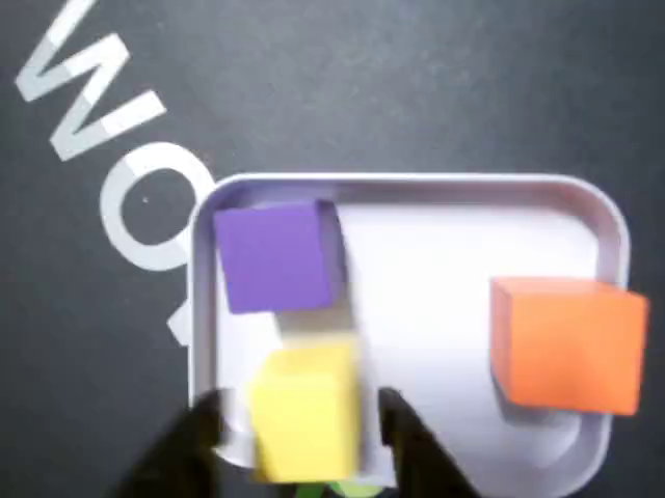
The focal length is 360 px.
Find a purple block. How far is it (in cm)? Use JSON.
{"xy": [275, 257], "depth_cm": 10.1}
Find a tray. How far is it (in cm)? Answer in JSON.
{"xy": [417, 189], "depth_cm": 12.2}
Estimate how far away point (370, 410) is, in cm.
12.9
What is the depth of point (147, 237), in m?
0.138
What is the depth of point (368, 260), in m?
0.127
